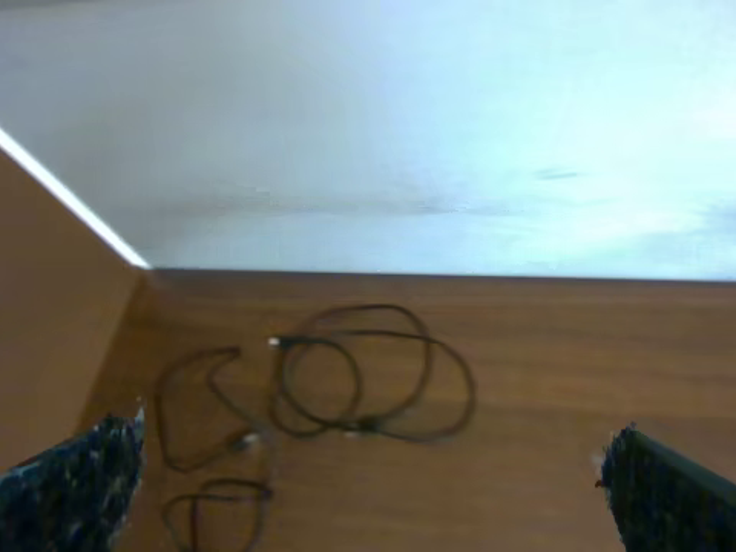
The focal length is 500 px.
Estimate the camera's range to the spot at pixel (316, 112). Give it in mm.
420 mm.
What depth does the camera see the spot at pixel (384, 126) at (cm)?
42.3 cm.
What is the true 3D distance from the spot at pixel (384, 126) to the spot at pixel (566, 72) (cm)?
14.8 cm.
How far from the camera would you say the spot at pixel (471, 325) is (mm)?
564 mm.
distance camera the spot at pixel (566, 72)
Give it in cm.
35.4 cm.
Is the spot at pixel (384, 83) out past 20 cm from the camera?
Yes.
